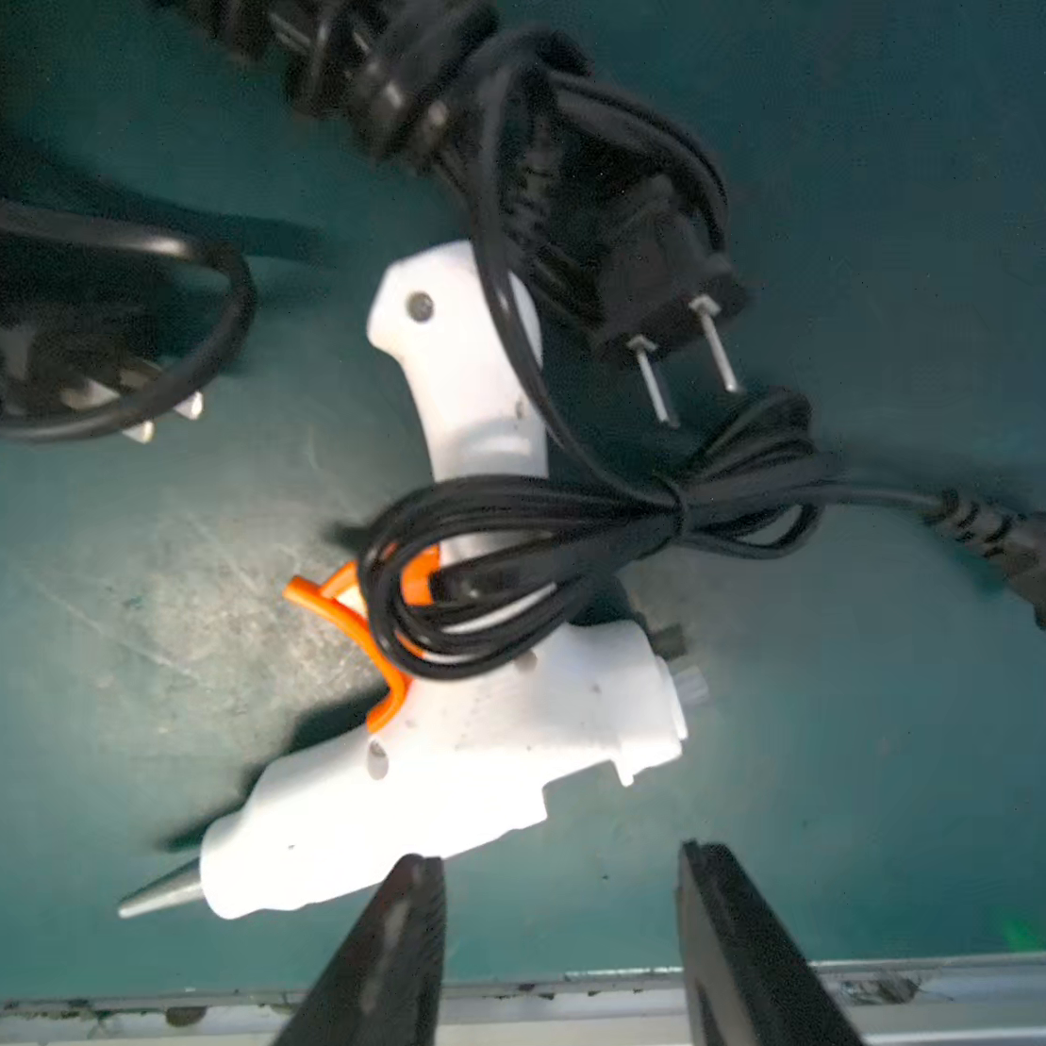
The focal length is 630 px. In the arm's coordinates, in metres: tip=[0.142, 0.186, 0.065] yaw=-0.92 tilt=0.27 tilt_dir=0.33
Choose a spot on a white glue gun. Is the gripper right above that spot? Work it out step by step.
White glue gun: pixel (433, 780)
Going straight down, the gripper lands at: (559, 786)
Error right in the image ≈ -0.025 m
Error up in the image ≈ 0.000 m
Image right, in the arm's axes = (cos(yaw), sin(yaw)) = (cos(-0.92), sin(-0.92)) = (0.606, -0.796)
Image up, in the arm's axes = (-sin(yaw), cos(yaw)) = (0.796, 0.606)
Move = error right × image right + error up × image up = -0.025 × (0.606, -0.796) + 0.000 × (0.796, 0.606) = (-0.015, 0.020) m
Target = tip + move = (0.142, 0.186) + (-0.015, 0.020) = (0.127, 0.206) m
Distance to move = √((-0.015)² + 0.020²) = 0.025 m
Lined up (within 0.02 m)? 0.025 ≥ 0.02, so no
